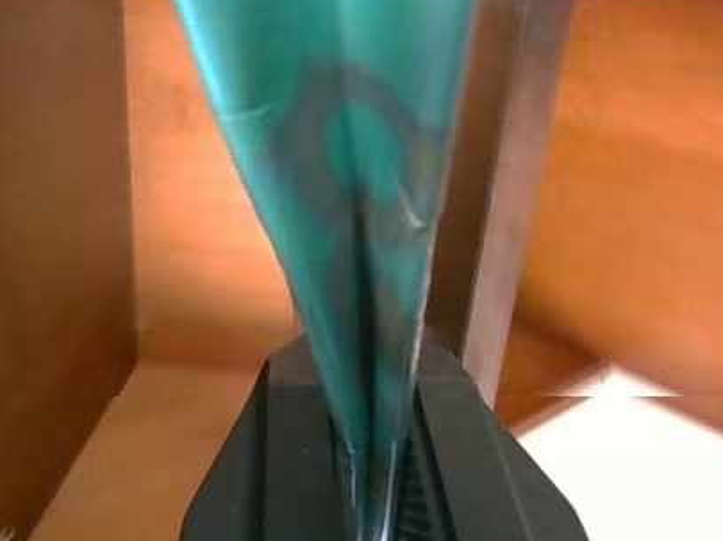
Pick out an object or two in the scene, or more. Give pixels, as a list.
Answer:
- book (329, 136)

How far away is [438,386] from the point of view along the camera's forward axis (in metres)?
0.078

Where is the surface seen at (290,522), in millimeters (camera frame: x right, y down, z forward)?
(-6, 23, 62)

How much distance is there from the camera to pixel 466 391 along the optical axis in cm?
7.9

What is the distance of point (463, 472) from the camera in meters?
0.068

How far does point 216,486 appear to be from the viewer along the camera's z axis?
0.067m

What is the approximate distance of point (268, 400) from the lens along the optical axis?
75mm

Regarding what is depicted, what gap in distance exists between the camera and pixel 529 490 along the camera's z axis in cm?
6.9

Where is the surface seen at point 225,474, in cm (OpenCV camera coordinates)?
(-1.3, 2.0, 6.8)

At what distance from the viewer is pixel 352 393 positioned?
0.230ft

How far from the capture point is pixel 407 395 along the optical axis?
0.235 ft
